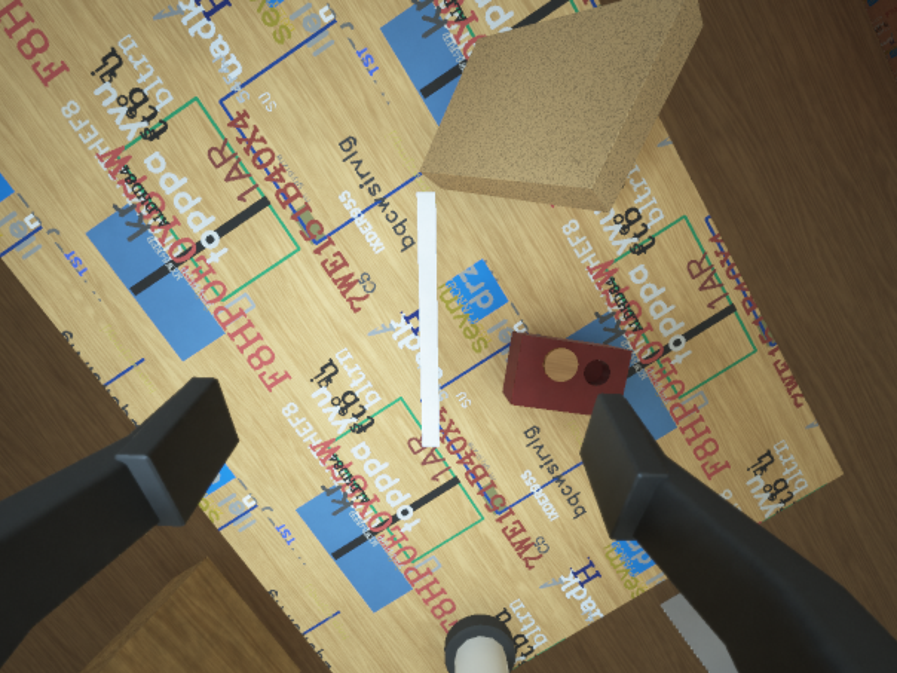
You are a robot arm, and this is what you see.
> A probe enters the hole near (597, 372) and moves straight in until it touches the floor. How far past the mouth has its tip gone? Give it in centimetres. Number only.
1.9
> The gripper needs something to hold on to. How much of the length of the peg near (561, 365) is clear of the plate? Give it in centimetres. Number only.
0.6
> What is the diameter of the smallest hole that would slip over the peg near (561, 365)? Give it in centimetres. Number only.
3.4
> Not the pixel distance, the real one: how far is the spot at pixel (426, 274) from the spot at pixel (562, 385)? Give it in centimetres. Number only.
19.0
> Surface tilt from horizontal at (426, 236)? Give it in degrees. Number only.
1
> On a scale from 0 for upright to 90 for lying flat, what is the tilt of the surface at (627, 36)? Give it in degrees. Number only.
42
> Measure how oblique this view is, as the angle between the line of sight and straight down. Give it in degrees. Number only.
5
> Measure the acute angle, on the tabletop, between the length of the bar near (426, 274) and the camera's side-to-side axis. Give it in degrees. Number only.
89
